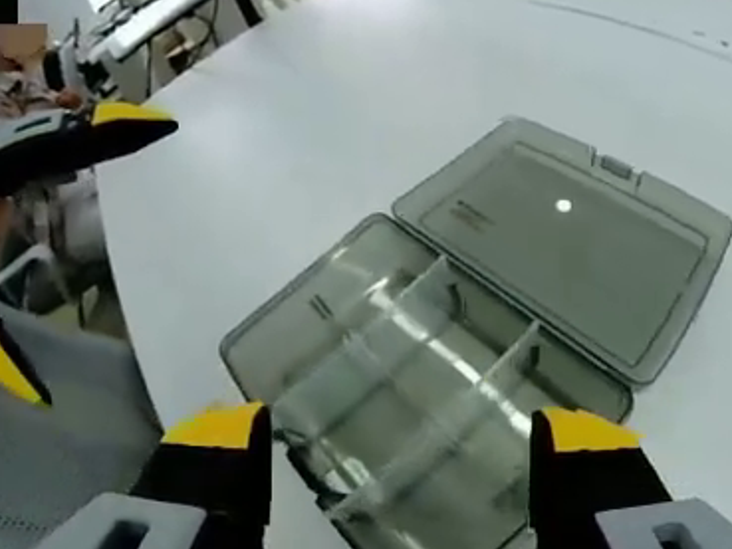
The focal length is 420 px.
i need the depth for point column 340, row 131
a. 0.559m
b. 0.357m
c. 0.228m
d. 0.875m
b.
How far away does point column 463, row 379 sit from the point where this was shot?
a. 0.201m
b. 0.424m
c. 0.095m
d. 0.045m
a.
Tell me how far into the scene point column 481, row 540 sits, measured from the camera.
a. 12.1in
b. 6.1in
b.
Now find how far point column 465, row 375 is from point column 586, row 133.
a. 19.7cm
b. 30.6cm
a.
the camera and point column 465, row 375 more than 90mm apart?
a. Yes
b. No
a.
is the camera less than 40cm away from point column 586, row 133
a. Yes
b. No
a.
